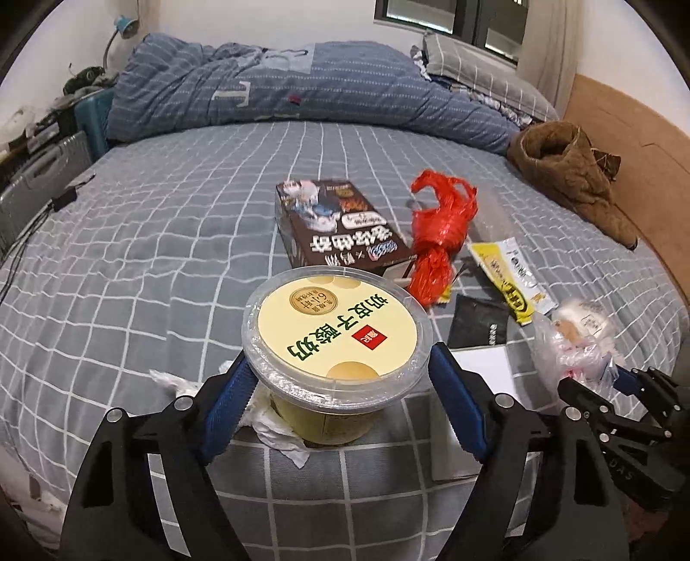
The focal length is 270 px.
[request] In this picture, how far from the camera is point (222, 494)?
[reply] About 11.1 centimeters.
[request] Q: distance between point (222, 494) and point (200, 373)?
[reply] About 8.8 centimeters.
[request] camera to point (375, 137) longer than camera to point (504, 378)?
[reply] Yes.
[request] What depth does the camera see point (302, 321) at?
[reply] About 11.1 centimeters.
